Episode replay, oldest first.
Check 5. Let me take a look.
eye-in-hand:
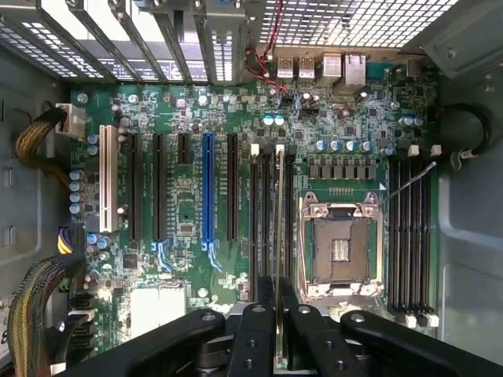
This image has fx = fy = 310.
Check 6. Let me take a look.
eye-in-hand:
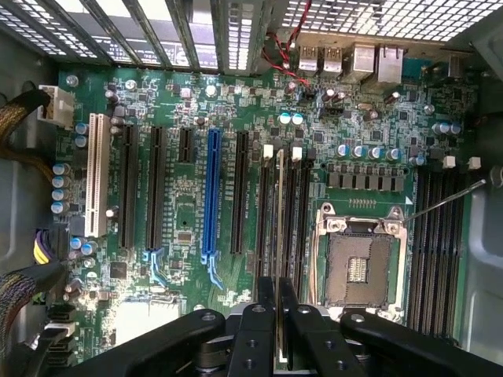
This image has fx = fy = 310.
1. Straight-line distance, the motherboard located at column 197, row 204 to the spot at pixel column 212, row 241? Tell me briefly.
Somewhere around 3.0 centimetres.
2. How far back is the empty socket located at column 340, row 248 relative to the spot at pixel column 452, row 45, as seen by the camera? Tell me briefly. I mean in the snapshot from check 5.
6.8 centimetres farther.
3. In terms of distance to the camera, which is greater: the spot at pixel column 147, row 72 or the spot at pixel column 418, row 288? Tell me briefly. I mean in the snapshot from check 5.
Looks like the spot at pixel column 418, row 288.
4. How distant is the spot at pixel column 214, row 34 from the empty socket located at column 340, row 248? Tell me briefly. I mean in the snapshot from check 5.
Roughly 19.6 centimetres in a straight line.
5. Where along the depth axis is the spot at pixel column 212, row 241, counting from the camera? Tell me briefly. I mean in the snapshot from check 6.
About 22.4 centimetres from the camera.
